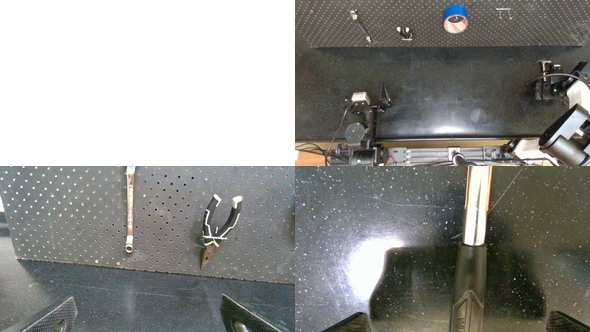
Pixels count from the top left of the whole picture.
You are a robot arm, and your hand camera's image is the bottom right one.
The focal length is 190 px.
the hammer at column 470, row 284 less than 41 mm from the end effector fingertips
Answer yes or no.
Yes.

